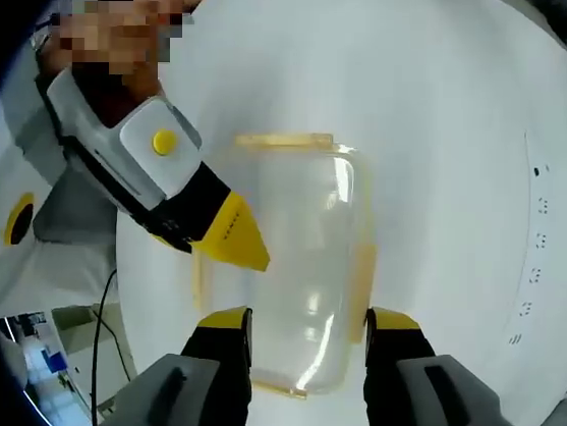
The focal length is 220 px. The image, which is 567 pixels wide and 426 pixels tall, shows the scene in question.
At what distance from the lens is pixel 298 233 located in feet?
0.639

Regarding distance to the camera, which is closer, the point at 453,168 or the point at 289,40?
the point at 453,168

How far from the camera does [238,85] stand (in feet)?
0.735

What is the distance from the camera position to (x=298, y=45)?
206mm

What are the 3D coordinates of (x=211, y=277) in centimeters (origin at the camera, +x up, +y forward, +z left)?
(-7.0, 22.1, 8.1)

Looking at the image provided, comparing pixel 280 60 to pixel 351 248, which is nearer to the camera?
pixel 351 248

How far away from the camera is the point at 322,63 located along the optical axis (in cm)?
19.6

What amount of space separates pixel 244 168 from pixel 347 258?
0.132m

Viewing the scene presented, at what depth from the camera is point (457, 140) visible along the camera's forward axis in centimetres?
15.3

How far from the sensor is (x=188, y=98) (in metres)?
0.247

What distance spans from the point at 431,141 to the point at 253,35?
0.882 ft

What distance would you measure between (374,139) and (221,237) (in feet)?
0.532

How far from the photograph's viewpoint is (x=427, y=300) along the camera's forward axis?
15.7 cm

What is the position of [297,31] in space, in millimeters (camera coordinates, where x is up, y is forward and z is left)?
(239, 208, -12)

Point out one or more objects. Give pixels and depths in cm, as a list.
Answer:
- container (286, 273): 19.7 cm

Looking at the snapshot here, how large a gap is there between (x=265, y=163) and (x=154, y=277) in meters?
0.216

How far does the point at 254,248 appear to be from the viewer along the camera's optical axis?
0.327ft

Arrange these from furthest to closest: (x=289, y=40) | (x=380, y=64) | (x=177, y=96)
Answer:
(x=177, y=96)
(x=289, y=40)
(x=380, y=64)
